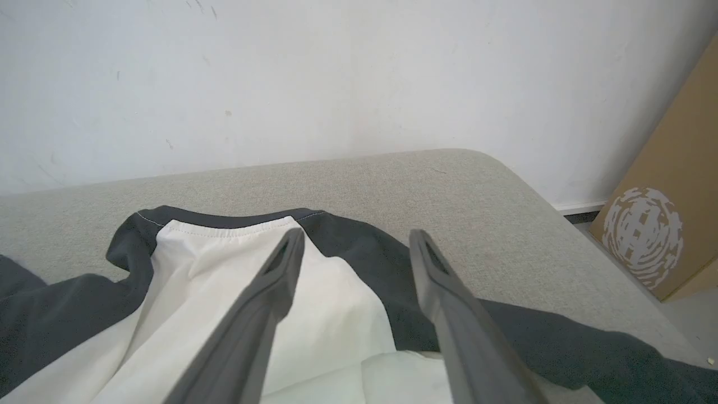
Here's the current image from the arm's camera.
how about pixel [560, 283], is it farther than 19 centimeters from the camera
Yes.

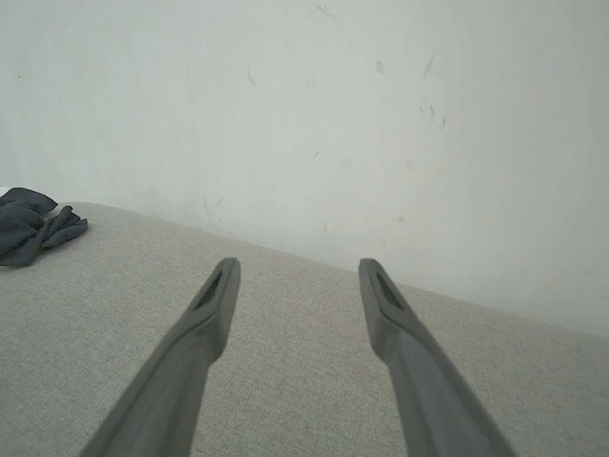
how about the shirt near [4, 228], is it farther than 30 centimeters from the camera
Yes.

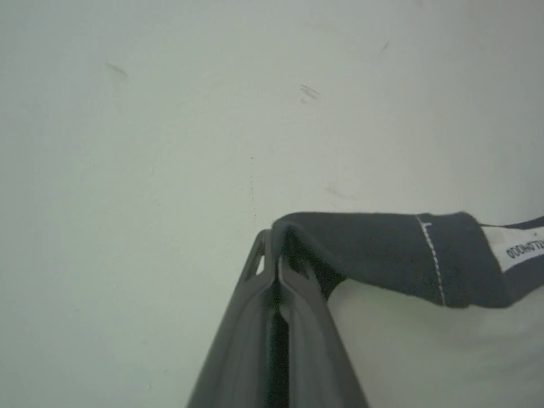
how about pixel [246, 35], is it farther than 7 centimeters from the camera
Yes.

